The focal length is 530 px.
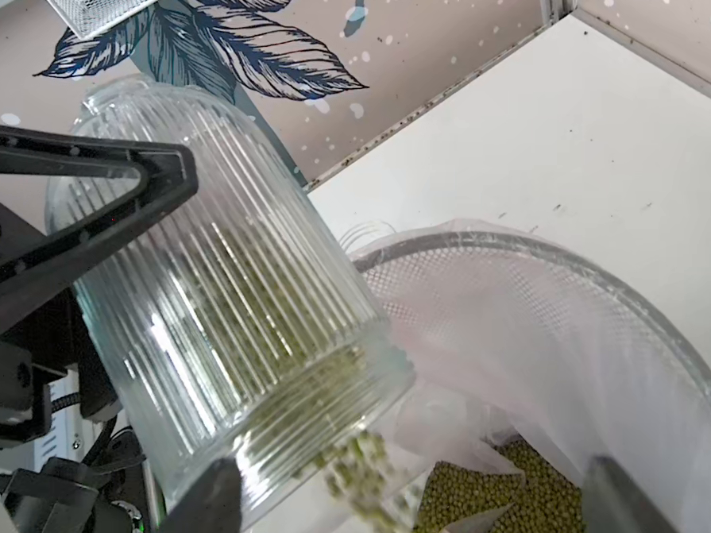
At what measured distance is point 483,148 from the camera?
646 millimetres

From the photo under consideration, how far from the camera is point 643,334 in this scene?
0.744ft

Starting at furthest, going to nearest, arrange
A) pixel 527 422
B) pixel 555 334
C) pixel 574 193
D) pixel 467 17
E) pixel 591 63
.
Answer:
pixel 467 17 > pixel 591 63 > pixel 574 193 > pixel 527 422 > pixel 555 334

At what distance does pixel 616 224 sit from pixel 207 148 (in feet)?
1.565

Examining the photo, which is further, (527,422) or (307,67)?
(307,67)

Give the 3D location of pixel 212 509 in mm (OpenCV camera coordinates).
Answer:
(-22, 35, 93)

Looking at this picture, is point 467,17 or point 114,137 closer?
point 114,137

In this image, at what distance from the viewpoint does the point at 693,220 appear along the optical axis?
1.642 ft

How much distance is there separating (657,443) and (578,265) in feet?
0.281

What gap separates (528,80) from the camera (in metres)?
0.673

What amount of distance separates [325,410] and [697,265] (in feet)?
1.528

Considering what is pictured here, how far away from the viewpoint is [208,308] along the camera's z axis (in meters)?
0.164

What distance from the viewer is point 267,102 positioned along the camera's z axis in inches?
27.10

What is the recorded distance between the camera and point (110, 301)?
0.563 feet

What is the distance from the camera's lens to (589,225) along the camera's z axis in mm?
542

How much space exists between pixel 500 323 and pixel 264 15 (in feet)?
1.550

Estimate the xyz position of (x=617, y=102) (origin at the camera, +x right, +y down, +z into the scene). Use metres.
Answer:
(0.320, -0.186, 0.602)

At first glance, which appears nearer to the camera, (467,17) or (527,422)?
(527,422)

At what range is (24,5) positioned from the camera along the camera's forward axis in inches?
20.49

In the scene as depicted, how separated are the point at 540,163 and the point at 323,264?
0.499 m

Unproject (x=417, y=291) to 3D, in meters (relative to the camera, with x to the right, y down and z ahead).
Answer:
(0.036, 0.012, 0.303)

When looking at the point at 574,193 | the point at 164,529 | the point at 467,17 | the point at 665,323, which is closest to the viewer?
the point at 164,529
